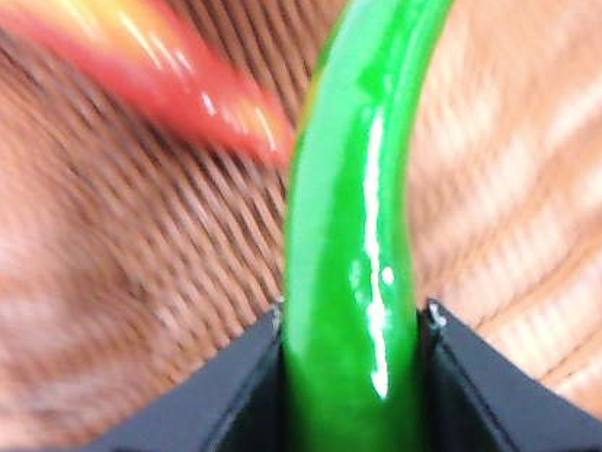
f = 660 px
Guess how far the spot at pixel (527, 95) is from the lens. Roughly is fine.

About 20 cm from the camera.

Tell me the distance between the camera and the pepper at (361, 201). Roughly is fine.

The depth is 10 cm.

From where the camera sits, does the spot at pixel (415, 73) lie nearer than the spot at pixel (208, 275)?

yes

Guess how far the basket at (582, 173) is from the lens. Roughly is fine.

Depth: 20 cm.

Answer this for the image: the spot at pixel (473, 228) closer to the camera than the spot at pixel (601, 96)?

no

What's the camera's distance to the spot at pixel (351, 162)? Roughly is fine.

10 cm or so.

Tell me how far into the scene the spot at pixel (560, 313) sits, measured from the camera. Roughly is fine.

I'd say 21 cm.

